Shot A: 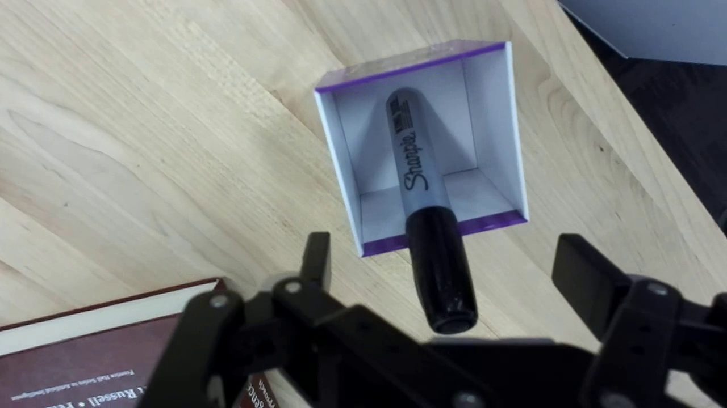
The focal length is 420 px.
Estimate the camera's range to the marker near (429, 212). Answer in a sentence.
The distance between the lens and the marker near (429, 212) is 6.9 inches.
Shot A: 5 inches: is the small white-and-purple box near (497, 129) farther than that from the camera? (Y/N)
Y
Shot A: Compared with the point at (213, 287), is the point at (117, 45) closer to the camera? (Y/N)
Y
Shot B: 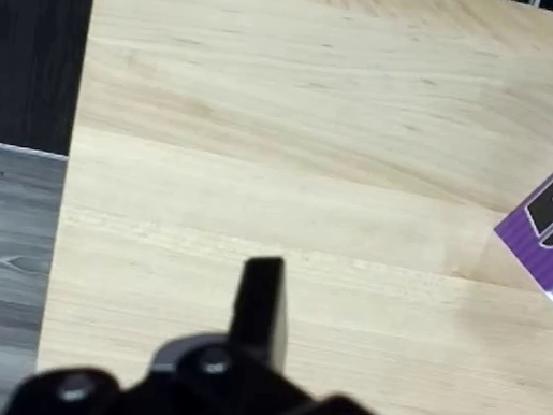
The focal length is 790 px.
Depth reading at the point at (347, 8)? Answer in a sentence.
The distance between the lens and the point at (347, 8) is 15.1 inches.
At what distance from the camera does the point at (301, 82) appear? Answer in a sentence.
Seen from the camera, the point at (301, 82) lies at a depth of 15.6 inches.
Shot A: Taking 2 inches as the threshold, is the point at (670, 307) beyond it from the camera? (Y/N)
Y
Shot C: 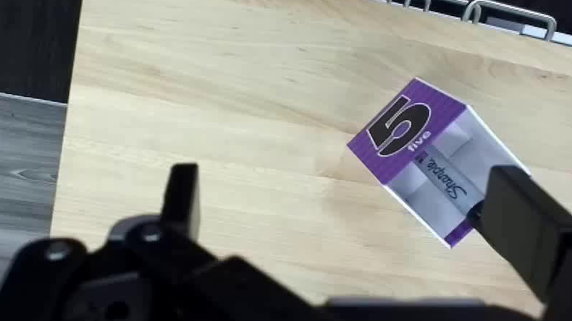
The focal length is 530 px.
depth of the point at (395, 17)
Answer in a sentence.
Along the camera's viewing axis, the point at (395, 17) is 16.5 inches out.
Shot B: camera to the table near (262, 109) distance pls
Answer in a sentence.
The table near (262, 109) sits 15.7 inches from the camera.
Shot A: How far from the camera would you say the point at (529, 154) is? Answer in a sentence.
The estimated depth of the point at (529, 154) from the camera is 10.4 inches.
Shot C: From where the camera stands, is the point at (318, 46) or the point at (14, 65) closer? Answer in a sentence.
Of the point at (318, 46) and the point at (14, 65), the one in front from the camera's view is the point at (318, 46).
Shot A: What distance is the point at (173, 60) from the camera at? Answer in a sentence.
The distance from the camera to the point at (173, 60) comes out to 9.3 inches.
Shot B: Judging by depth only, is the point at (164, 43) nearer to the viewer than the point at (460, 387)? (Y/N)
Y
